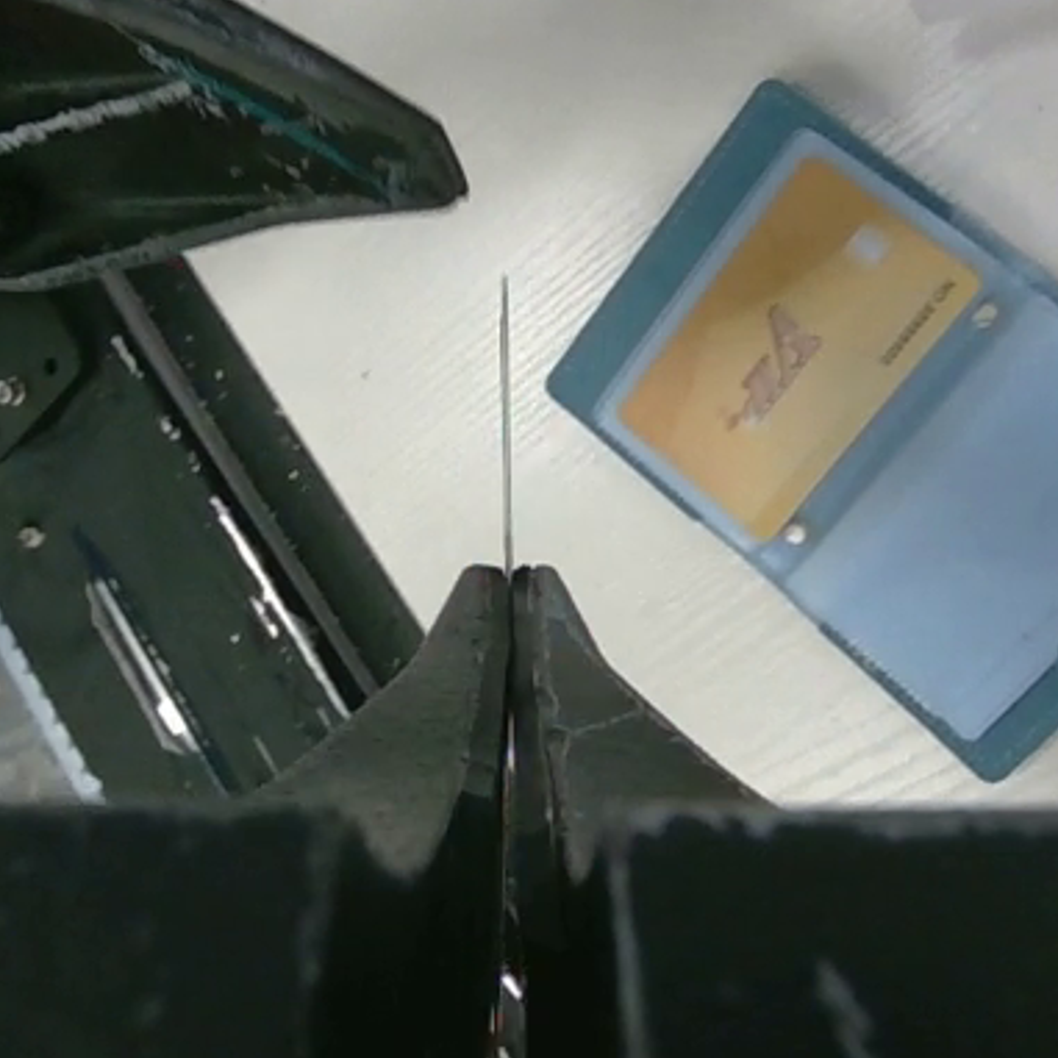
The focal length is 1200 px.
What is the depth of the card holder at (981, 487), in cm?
29.8
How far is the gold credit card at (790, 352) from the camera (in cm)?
30.2
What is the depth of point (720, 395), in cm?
31.6
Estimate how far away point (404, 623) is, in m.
0.385
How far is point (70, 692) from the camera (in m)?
0.444
